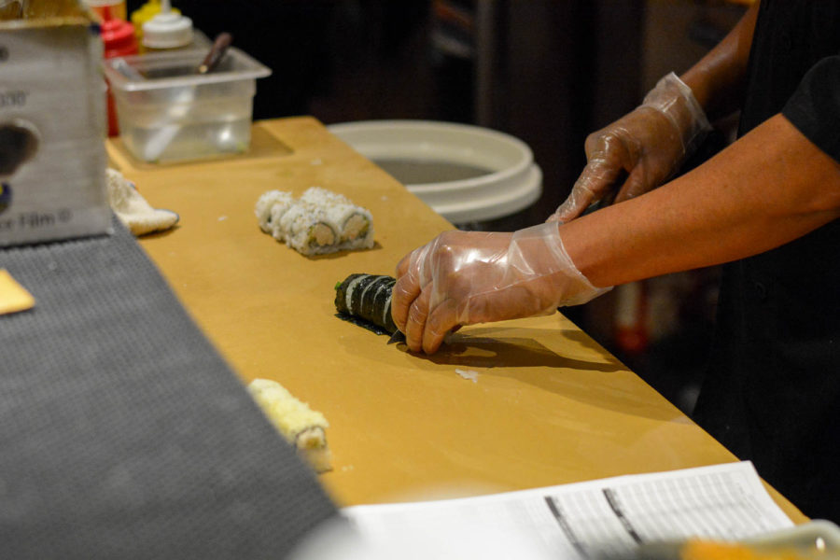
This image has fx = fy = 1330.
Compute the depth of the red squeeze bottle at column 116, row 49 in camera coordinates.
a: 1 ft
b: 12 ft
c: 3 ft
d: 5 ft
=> d
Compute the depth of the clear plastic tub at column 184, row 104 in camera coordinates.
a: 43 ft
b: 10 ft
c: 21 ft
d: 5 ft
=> d
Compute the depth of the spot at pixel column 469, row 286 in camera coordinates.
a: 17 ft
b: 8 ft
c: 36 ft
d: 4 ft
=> d
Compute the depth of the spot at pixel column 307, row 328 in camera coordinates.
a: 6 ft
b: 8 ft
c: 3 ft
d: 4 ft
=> d
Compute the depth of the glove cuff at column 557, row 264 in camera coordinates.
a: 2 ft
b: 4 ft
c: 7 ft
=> b
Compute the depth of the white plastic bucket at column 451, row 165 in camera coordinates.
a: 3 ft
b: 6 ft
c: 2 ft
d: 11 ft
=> b
